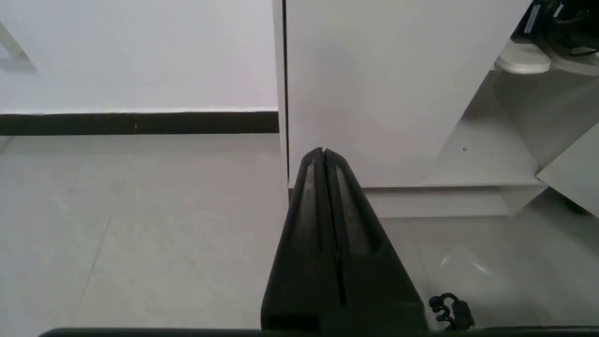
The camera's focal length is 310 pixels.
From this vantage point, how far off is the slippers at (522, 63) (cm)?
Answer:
40 cm
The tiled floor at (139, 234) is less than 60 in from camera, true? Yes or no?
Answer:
yes
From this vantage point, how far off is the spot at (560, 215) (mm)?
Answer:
725 mm
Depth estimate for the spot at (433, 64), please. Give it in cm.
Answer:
38 cm
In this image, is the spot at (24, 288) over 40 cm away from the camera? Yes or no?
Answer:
yes
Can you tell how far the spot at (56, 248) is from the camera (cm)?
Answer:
66 cm
